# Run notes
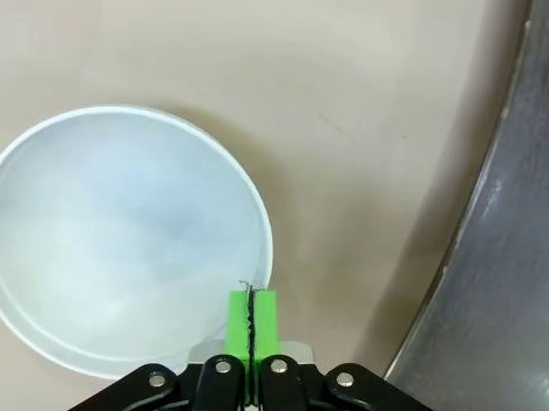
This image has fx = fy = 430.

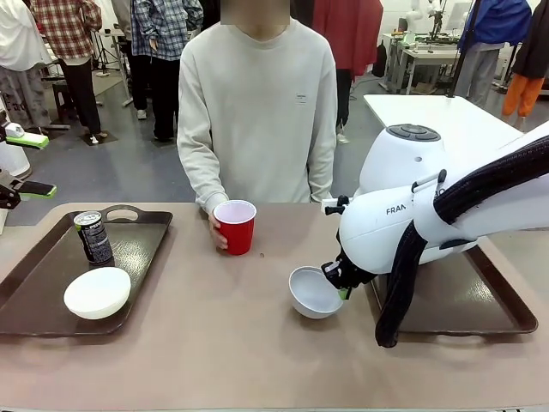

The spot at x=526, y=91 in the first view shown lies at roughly 17.0 cm from the camera.
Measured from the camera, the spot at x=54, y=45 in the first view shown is 17.5 cm away.
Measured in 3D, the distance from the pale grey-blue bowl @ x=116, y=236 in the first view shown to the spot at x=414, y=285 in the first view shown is 13.9 cm.
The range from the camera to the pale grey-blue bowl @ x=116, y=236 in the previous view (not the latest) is 17.5 cm.
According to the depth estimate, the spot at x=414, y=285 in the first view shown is 19.5 cm from the camera.
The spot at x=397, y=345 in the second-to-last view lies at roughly 20.4 cm from the camera.
